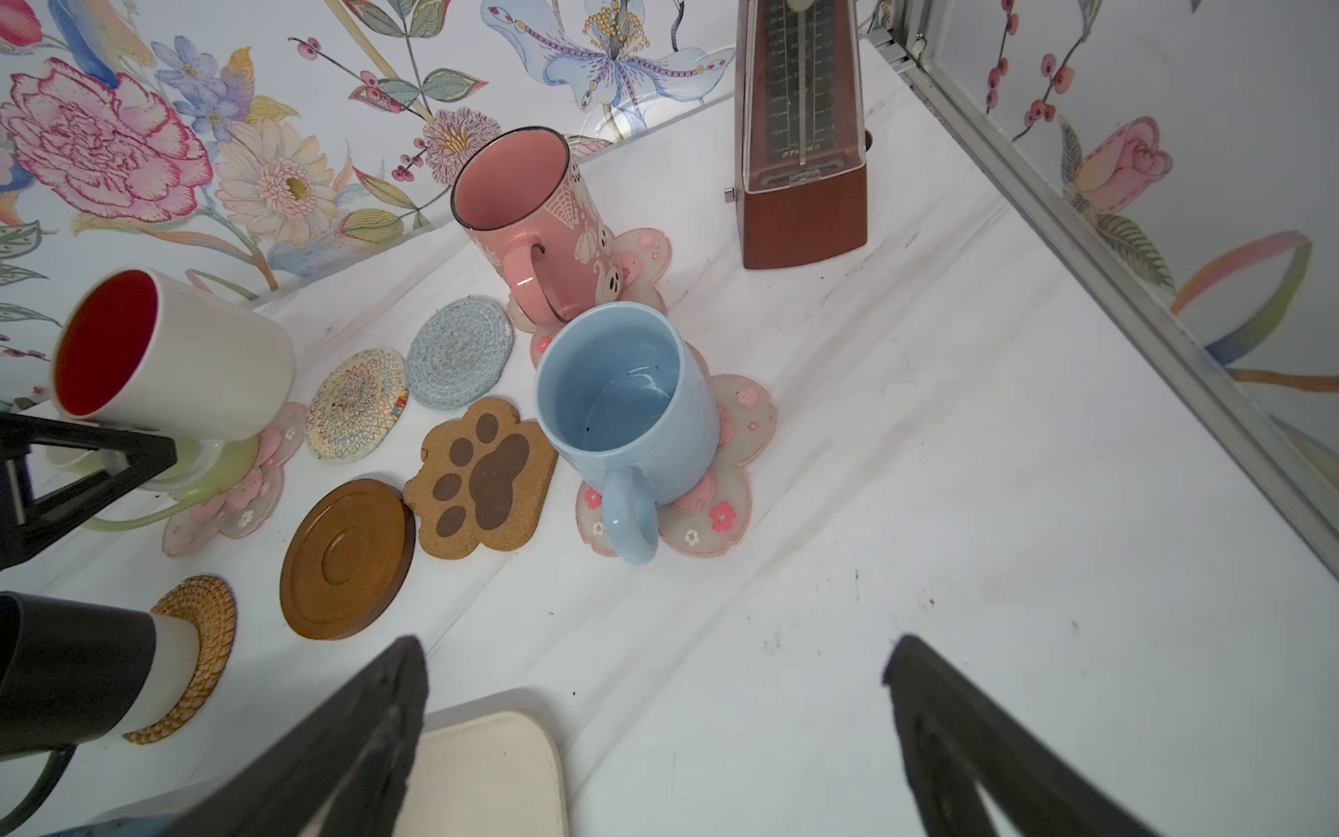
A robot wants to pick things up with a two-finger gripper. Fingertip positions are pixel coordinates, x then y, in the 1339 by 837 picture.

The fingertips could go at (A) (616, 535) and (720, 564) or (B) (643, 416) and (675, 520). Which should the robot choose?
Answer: B

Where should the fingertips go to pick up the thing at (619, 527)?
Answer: [[663, 402], [714, 365]]

